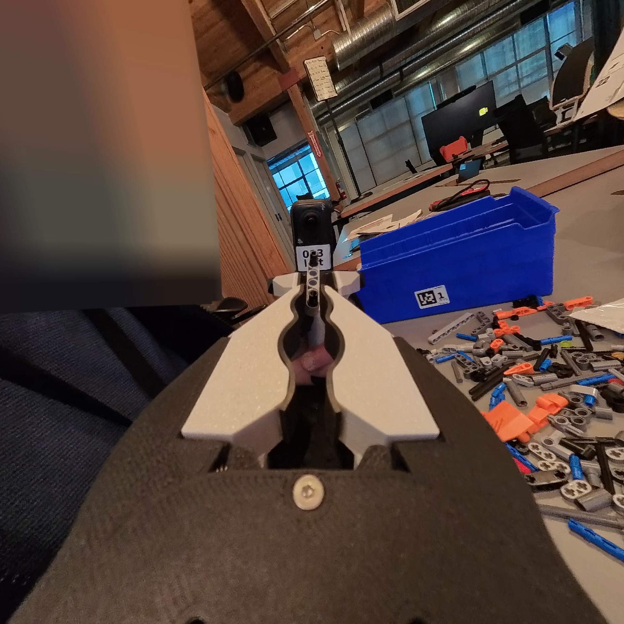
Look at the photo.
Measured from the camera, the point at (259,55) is 392 centimetres away.
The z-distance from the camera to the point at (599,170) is 61 centimetres.
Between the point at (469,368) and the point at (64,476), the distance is 33 centimetres.
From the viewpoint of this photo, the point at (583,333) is 24 centimetres away.
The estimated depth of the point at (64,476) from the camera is 17 centimetres.
